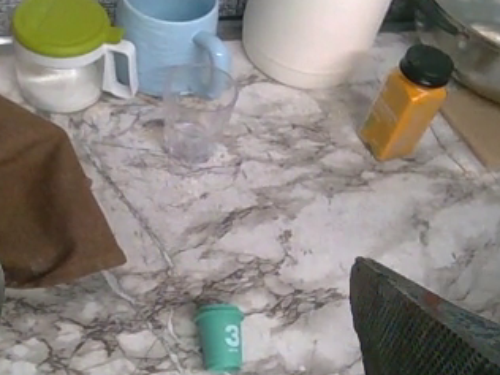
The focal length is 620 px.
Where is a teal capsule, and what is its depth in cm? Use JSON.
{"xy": [219, 336], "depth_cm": 42.7}
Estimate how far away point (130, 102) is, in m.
0.595
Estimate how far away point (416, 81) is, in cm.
52.3
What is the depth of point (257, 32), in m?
0.624
